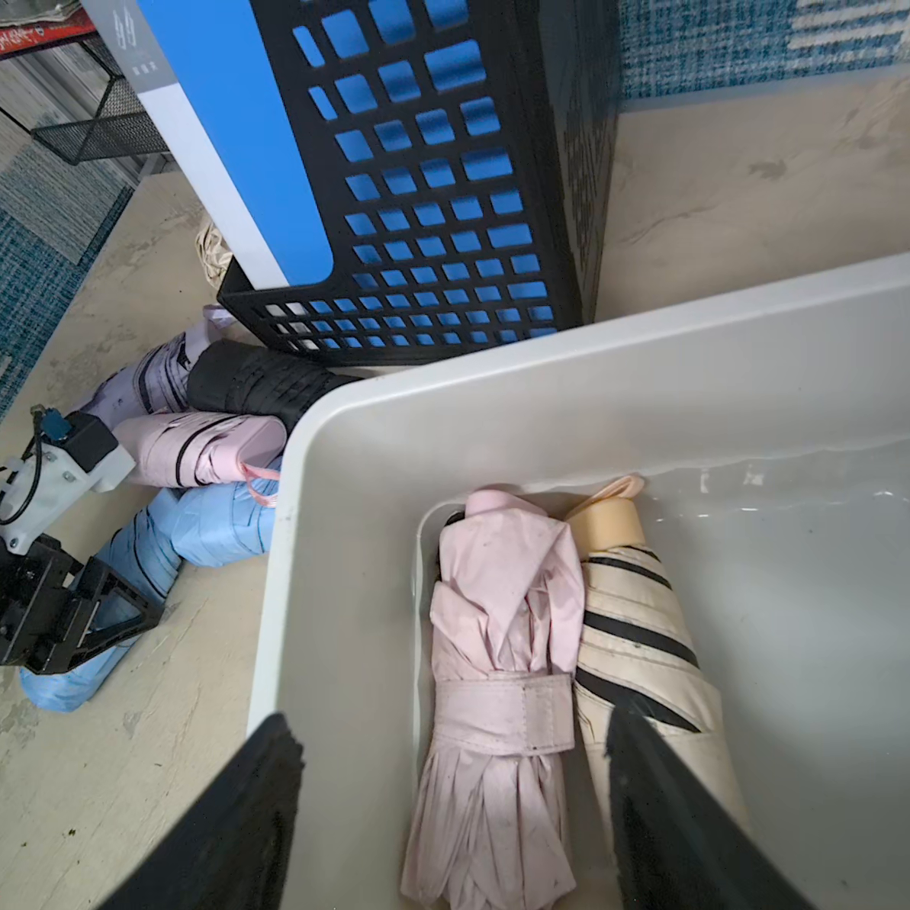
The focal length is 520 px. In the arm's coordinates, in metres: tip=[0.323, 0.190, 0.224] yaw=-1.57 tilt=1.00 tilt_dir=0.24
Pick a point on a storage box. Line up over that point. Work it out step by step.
Storage box: at (904, 433)
Going straight down, the gripper lands at: (582, 751)
Error right in the picture ≈ 0.163 m
Error up in the picture ≈ 0.123 m
Picture right, in the arm's axes = (cos(yaw), sin(yaw)) = (cos(-1.57), sin(-1.57)) = (0.001, -1.000)
Picture up, in the arm's axes = (-sin(yaw), cos(yaw)) = (1.000, 0.001)
Move = error right × picture right + error up × picture up = 0.163 × (0.001, -1.000) + 0.123 × (1.000, 0.001) = (0.123, -0.163) m
New position = tip + move = (0.323, 0.190) + (0.123, -0.163) = (0.446, 0.027) m
Distance to move = √(0.123² + (-0.163)²) = 0.204 m
Lined up to begin with (within 0.02 m)? 0.204 ≥ 0.02, so no
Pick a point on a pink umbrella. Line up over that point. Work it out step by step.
Pink umbrella: at (487, 837)
Going straight down, the gripper lands at: (582, 751)
Error right in the picture ≈ -0.042 m
Error up in the picture ≈ -0.031 m
Picture right, in the arm's axes = (cos(yaw), sin(yaw)) = (cos(-1.57), sin(-1.57)) = (0.001, -1.000)
Picture up, in the arm's axes = (-sin(yaw), cos(yaw)) = (1.000, 0.001)
Move = error right × picture right + error up × picture up = -0.042 × (0.001, -1.000) + (-0.031) × (1.000, 0.001) = (-0.031, 0.042) m
New position = tip + move = (0.323, 0.190) + (-0.031, 0.042) = (0.292, 0.232) m
Distance to move = √((-0.031)² + 0.042²) = 0.052 m
Lined up to begin with (within 0.02 m)? 0.052 ≥ 0.02, so no
